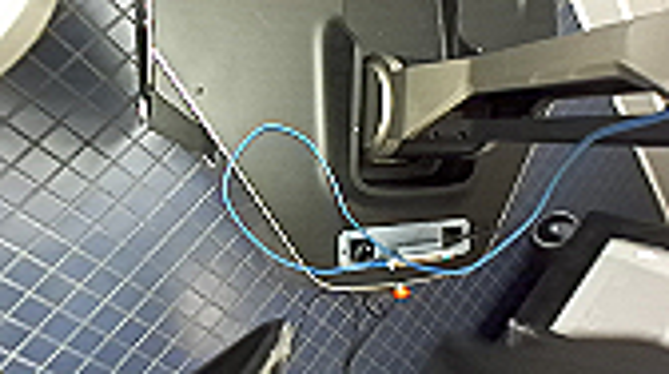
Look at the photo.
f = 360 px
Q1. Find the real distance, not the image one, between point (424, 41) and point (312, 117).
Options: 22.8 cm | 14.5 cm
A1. 22.8 cm

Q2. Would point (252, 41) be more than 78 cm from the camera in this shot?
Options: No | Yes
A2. No

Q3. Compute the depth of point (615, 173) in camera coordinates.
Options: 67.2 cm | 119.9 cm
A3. 119.9 cm

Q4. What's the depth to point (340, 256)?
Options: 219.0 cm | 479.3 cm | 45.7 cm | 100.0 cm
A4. 45.7 cm

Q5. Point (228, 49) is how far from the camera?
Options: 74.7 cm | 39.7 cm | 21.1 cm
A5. 39.7 cm

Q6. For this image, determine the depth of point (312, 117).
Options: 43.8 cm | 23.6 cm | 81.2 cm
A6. 43.8 cm

